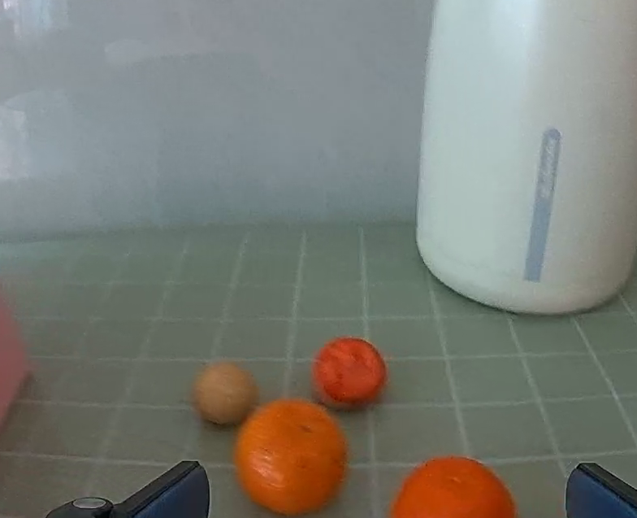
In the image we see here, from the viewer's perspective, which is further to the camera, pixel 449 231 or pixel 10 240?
pixel 10 240

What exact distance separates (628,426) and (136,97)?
1.177ft

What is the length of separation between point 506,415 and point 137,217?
30.5 cm

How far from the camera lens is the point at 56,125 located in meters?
0.41

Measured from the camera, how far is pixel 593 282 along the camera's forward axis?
0.29m

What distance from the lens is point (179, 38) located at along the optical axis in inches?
14.93

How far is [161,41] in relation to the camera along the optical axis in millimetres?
381

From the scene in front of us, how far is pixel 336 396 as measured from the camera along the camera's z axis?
0.785 ft

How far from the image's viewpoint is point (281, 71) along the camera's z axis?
38.5 centimetres

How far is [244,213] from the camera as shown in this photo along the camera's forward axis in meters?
0.43

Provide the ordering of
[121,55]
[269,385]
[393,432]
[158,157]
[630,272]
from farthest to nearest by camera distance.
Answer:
[158,157], [121,55], [630,272], [269,385], [393,432]

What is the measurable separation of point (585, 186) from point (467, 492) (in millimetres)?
164

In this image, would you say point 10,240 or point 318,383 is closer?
point 318,383

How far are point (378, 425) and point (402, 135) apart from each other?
0.725 ft

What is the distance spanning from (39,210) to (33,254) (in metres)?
0.06

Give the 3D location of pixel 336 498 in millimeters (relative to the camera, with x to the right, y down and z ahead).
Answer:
(5, 85, 206)

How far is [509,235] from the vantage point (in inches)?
11.09

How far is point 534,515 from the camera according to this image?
0.19m

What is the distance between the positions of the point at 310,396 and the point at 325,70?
0.22 meters

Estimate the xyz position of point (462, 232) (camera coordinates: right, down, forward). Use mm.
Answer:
(72, -14, 300)

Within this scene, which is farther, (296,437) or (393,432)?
(393,432)

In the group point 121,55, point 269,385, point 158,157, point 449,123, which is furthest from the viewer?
point 158,157

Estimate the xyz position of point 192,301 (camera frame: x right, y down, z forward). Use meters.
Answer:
(-0.069, 0.022, 0.329)
